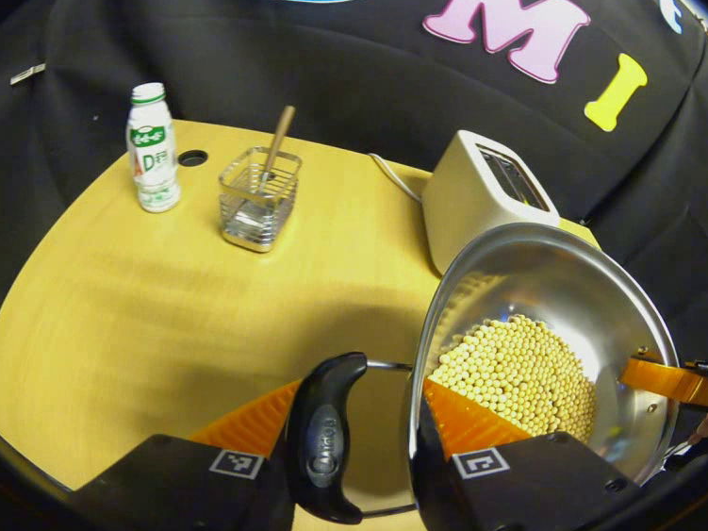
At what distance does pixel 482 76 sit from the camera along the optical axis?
488mm

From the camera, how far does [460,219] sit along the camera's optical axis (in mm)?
380

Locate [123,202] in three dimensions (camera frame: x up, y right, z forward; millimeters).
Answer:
(98, -343, 344)

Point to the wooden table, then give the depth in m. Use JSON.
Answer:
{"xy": [133, 304], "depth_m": 0.263}

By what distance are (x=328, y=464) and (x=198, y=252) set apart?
1.090 feet

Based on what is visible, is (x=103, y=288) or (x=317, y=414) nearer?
(x=317, y=414)

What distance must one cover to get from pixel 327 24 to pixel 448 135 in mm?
398

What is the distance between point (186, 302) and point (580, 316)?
1.300 ft

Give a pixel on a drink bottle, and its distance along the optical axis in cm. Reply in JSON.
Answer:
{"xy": [152, 150], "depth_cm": 27.6}

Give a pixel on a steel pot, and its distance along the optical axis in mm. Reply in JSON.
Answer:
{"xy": [548, 295], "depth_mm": 221}

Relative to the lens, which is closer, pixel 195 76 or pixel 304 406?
pixel 304 406

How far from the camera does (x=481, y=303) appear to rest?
8.07 inches

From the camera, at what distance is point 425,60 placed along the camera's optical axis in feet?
1.55

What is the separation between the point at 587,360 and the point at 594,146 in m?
0.78

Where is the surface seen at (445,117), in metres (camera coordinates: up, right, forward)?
(0.376, 0.207, 0.583)

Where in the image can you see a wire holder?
(259,196)

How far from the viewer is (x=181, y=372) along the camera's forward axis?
0.789ft

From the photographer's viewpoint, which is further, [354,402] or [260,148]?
[260,148]

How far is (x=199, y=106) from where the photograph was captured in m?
0.53

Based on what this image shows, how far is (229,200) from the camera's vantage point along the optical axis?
30.7 centimetres

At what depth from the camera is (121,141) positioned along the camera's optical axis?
1.778 ft
